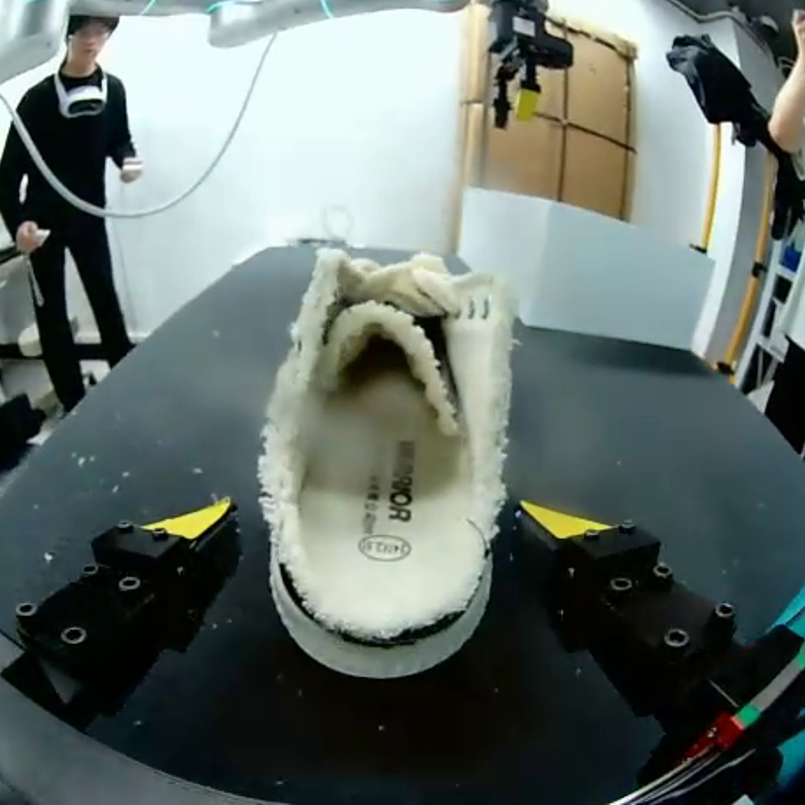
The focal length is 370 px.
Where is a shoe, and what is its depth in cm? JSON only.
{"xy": [365, 502], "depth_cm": 13.3}
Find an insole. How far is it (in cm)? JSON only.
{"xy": [391, 542], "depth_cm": 11.7}
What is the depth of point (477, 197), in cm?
55.7
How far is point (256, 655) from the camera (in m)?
0.095
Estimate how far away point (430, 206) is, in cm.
141.3
